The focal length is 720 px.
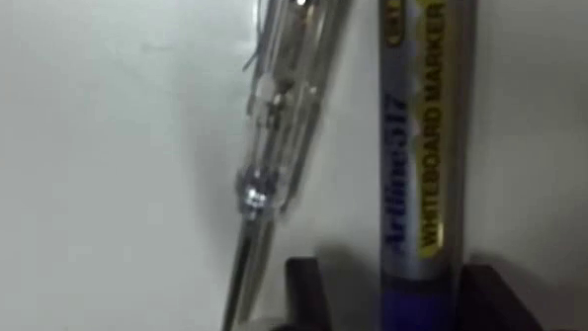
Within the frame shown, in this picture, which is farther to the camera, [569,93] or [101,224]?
[101,224]

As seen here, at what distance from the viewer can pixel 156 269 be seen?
198 millimetres

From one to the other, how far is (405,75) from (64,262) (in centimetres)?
10.9

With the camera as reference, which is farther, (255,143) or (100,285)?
(100,285)

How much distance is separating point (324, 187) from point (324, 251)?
0.058 feet

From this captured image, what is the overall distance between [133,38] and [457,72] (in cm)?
8.0

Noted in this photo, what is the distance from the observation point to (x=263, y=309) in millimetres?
198

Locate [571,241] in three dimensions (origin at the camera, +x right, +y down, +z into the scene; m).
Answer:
(0.069, 0.019, 0.183)

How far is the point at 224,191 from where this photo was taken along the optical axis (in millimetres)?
190

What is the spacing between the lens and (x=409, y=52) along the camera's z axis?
0.503 ft

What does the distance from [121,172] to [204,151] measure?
0.078 ft

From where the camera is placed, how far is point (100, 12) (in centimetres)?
18.2

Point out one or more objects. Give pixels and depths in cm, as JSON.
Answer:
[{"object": "marker", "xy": [427, 115], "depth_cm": 15.6}, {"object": "pen", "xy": [293, 54], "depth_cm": 17.1}]

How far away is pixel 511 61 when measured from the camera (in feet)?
0.572

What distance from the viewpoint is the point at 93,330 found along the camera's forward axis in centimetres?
20.5

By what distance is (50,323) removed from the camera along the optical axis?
0.206 m

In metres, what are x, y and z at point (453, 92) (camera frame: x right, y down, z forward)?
(0.033, -0.015, 0.157)
